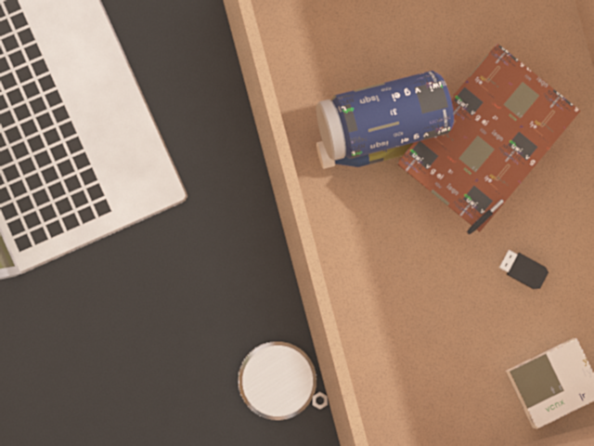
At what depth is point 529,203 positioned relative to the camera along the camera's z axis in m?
1.938

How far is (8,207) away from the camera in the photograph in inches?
74.56

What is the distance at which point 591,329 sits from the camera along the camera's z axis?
1932 mm

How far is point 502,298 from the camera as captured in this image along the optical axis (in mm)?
1928

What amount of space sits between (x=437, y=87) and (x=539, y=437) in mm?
415

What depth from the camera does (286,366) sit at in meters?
1.877

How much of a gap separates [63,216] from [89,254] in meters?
0.051

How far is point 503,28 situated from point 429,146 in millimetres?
179

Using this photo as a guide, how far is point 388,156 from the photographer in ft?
6.225

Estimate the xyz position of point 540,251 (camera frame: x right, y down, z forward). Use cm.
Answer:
(27.4, 3.2, 193.5)

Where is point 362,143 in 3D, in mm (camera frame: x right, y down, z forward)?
(69, -84, 1810)

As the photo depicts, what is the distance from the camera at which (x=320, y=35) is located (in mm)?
1937

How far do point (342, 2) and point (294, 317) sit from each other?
359 mm

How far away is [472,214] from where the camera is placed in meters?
1.870
